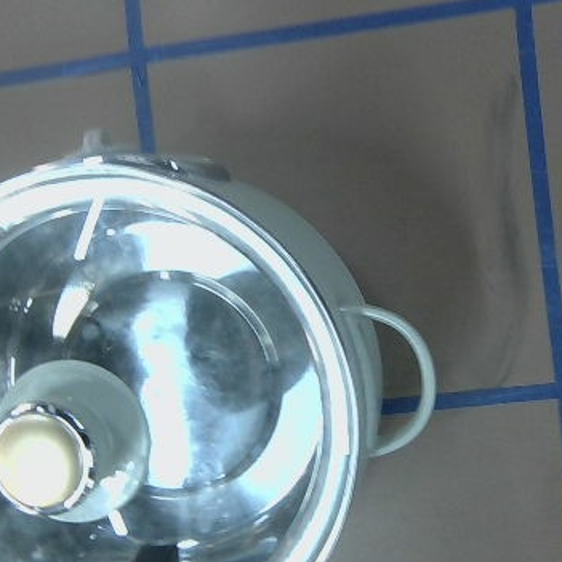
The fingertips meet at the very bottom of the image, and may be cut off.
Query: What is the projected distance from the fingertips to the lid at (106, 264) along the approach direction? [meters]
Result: Approximately 0.227 meters.
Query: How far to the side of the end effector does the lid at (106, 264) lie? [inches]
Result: Close to 5.4 inches left.
